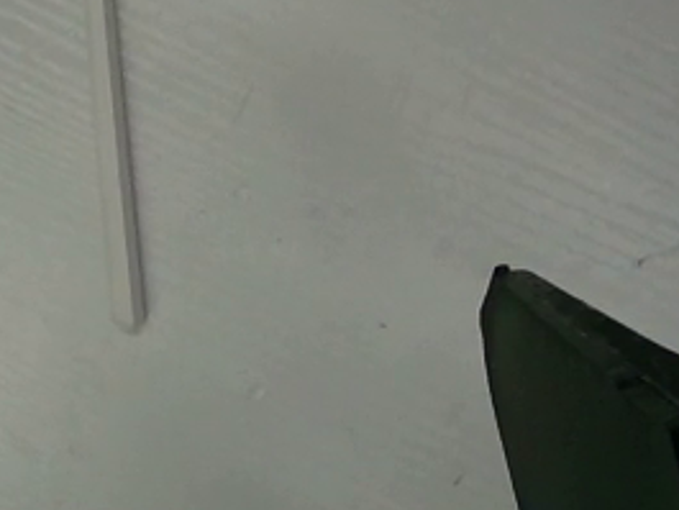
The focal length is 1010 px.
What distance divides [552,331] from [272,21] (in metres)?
0.137

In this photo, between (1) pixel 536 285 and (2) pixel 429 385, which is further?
(2) pixel 429 385

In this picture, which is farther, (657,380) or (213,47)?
(213,47)

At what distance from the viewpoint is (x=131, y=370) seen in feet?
0.816

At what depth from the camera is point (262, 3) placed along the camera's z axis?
0.767 feet

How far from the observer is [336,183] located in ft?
0.796

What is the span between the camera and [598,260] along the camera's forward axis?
0.819 feet

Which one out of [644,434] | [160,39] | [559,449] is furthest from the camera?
[160,39]

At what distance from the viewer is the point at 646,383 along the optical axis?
10.1cm

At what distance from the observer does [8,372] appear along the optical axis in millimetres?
247

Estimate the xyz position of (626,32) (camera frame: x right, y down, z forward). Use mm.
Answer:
(66, -52, 240)

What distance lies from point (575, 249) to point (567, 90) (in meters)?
0.038

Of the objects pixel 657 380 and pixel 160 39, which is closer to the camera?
pixel 657 380

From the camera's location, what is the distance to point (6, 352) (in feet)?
0.808

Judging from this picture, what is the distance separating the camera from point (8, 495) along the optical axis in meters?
0.253

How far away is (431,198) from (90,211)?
82mm

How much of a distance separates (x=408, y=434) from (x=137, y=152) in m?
0.095

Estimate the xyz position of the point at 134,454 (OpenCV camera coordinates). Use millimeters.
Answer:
(-51, 49, 253)

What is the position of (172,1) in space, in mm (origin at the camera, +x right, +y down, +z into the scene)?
(-39, -60, 232)

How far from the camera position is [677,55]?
24.1cm

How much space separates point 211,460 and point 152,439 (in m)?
0.015

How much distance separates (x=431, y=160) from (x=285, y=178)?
0.114 feet

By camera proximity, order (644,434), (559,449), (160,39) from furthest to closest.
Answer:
(160,39) > (559,449) > (644,434)
